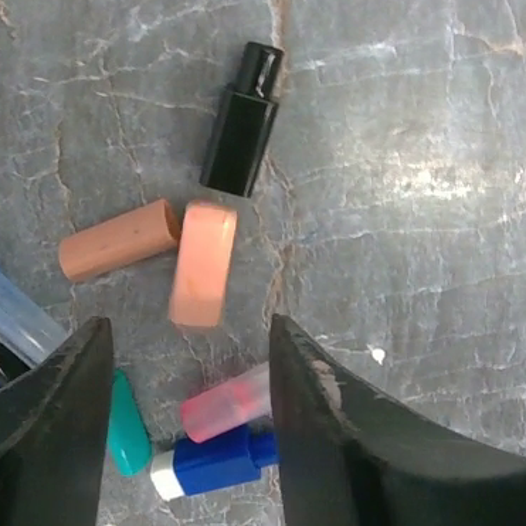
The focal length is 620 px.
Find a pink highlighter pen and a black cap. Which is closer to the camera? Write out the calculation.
Pink highlighter pen: at (236, 400), depth ≈ 16.9 cm
Black cap: at (244, 119), depth ≈ 13.6 cm
Depths: 13.6 < 16.9
Closer: black cap
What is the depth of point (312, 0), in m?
0.135
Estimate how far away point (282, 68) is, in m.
0.141
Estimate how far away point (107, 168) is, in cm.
15.4
